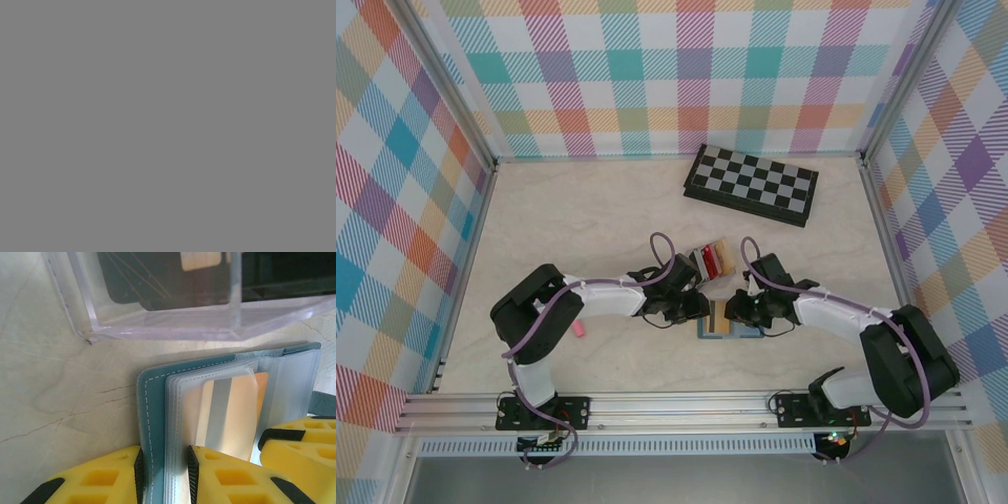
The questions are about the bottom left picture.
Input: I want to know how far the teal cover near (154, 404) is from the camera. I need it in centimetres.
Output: about 8.2 cm
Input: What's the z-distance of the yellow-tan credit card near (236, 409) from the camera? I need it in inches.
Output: about 4.2 in
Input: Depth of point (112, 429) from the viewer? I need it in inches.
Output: about 3.2 in
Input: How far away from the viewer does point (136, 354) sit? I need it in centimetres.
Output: about 7.8 cm
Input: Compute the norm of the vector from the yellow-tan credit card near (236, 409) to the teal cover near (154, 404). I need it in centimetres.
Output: about 4.9 cm
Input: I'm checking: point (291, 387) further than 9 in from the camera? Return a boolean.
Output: false
